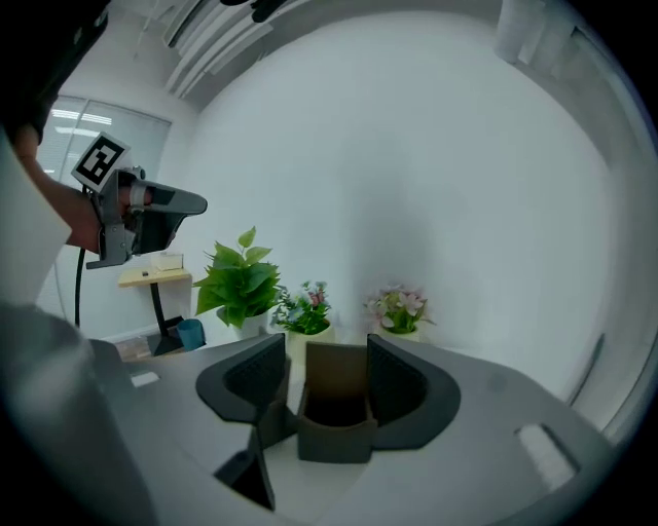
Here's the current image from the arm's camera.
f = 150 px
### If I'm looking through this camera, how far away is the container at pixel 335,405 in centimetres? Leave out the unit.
15.9

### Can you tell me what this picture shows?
A wide-angle view of a white room shows three potted plants beyond dark gripper jaws, with a person's arm holding a grey device with a patterned marker at the left.

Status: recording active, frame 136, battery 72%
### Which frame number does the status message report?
Frame 136

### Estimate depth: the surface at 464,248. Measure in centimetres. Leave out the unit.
34.4

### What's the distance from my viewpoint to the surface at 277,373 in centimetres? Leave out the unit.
7.7

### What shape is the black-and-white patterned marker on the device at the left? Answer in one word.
Square

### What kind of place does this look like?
It looks like a bright indoor room with plain white walls, such as an office or lab.

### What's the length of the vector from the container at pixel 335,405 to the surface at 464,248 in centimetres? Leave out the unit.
46.2

